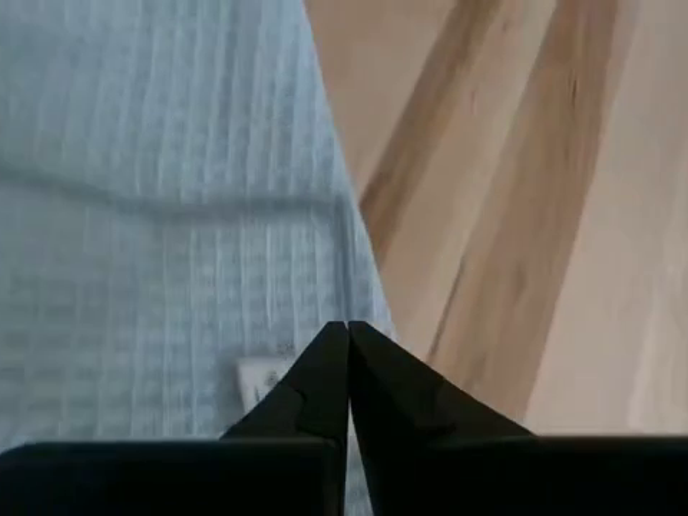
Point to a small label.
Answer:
(258, 383)

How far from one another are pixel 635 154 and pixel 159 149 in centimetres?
20.8

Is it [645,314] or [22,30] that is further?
[645,314]

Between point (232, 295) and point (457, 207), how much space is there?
9.3 centimetres

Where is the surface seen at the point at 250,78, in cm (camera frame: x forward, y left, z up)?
(15.2, 3.1, 5.9)

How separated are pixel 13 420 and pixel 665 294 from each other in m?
0.242

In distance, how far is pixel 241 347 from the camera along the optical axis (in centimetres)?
12.9

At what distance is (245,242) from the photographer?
13.9cm

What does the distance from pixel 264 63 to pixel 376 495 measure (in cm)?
13.2

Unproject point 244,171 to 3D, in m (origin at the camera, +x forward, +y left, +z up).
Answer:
(0.146, 0.032, 0.028)

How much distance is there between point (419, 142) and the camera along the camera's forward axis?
0.589 ft

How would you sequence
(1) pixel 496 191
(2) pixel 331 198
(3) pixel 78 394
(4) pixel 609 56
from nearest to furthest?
(3) pixel 78 394, (2) pixel 331 198, (1) pixel 496 191, (4) pixel 609 56

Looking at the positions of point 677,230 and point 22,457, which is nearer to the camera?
point 22,457

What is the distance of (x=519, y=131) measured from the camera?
0.200 m

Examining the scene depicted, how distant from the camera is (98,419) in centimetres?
11.5

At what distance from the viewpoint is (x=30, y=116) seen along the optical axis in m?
0.126

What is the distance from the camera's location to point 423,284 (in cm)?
16.6

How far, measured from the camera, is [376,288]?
0.151m
